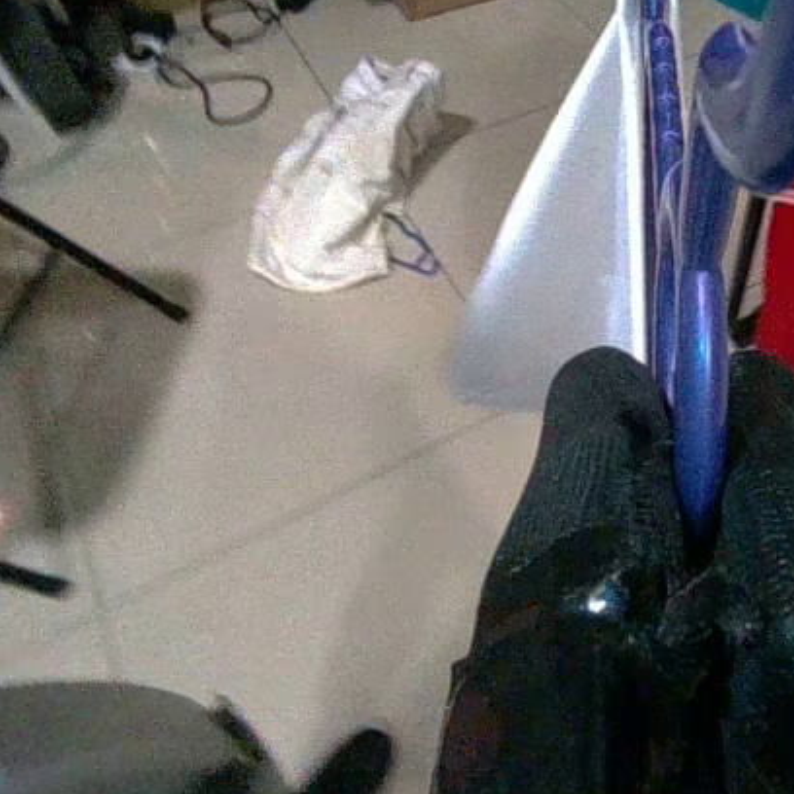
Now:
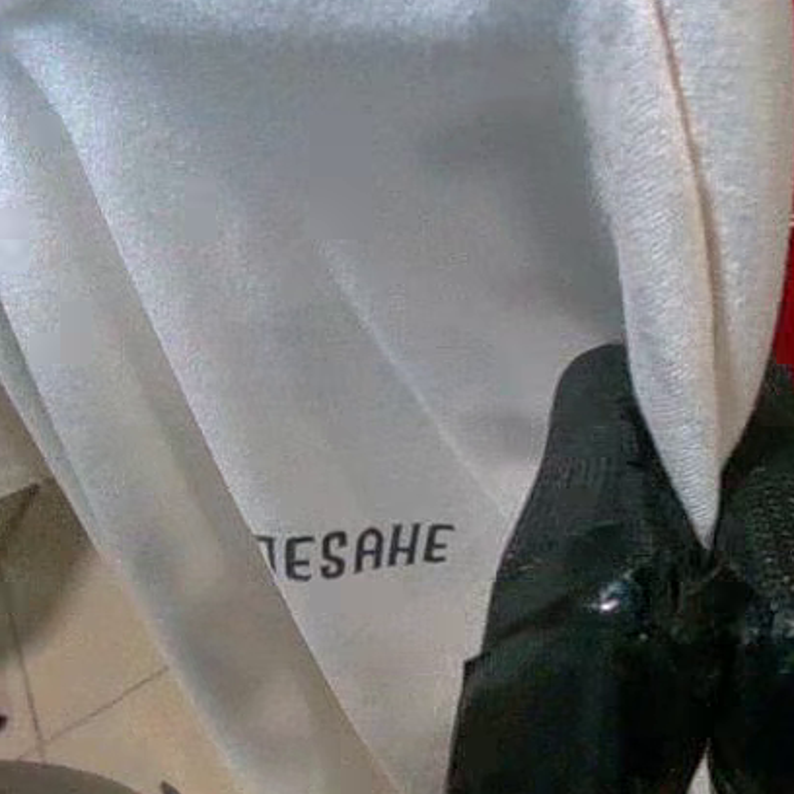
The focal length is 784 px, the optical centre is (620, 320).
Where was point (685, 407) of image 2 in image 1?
moved
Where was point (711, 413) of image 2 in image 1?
moved
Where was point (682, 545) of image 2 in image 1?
on the gripper
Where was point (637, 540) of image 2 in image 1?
on the gripper
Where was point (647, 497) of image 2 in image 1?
on the gripper
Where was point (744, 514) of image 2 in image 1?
on the gripper
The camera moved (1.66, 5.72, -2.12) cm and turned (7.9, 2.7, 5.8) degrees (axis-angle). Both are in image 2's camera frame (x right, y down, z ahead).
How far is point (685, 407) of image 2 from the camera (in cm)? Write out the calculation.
In image 1: it moved, so can't triangulate
Depth ≈ 6.3 cm
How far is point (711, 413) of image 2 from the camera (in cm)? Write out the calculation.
In image 1: it moved, so can't triangulate
Depth ≈ 6.3 cm
